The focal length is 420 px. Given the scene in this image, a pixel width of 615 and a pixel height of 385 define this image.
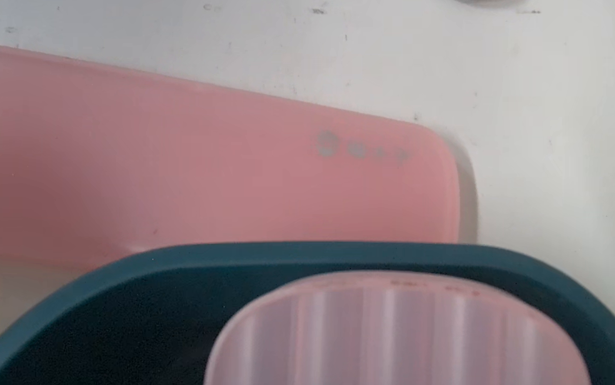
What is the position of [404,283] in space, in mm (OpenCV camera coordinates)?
(17, 15, 71)

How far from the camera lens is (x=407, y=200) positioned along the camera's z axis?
6.34 inches

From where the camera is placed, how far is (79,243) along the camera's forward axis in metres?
0.157

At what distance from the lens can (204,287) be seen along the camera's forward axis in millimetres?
111

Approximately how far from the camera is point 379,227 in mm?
157

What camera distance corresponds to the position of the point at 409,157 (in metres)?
0.174

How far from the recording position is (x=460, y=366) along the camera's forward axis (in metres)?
0.067

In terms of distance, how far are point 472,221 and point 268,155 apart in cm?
9.1

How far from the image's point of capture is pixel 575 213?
0.177 m

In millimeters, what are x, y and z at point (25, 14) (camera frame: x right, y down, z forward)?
(-120, -71, 216)

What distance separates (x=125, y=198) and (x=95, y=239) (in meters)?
0.016

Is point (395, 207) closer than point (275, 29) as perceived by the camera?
Yes

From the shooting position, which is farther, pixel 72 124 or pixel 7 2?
pixel 7 2

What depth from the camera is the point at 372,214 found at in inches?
6.26

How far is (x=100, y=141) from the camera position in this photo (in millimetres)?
174

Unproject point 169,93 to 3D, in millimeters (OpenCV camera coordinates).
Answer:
(-55, -37, 193)

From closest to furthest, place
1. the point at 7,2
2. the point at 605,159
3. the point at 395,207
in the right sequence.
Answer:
the point at 395,207 → the point at 605,159 → the point at 7,2

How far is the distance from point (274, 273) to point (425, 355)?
0.046 m

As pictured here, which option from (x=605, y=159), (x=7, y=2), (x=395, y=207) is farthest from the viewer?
(x=7, y=2)

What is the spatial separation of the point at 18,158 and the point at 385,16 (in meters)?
0.167

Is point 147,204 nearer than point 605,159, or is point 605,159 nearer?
point 147,204

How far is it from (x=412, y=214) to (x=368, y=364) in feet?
0.317

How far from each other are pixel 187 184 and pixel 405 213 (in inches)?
3.21
